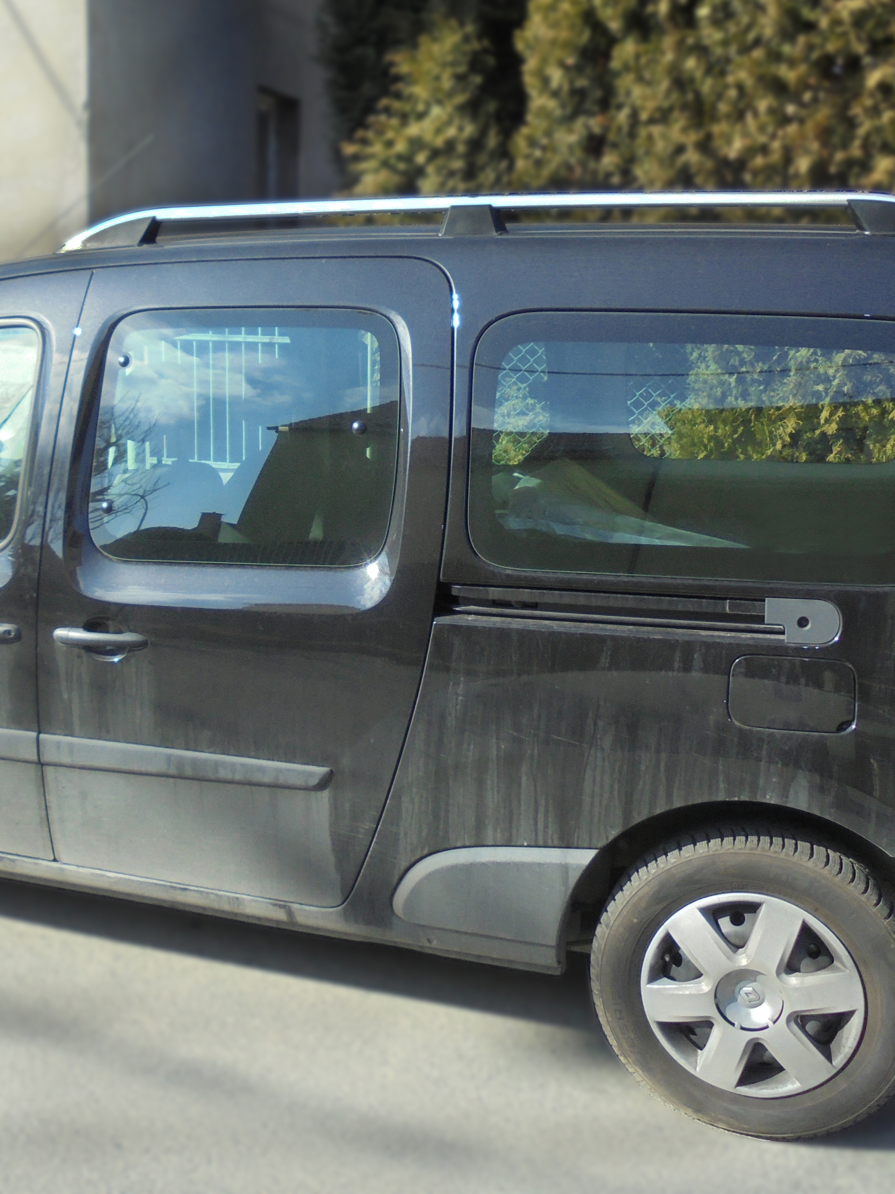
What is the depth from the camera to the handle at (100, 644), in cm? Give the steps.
Opposite edges: (52, 637), (147, 645)
Actual size across the view ≈ 21.4 cm
Size in the image = √((147 - 52)² + (645 - 637)²) = 95 px
Focal length ≈ 1350 px
Distance = focal length · actual size / size in the image = 1350 · 21.4 / 95 = 304.1 cm
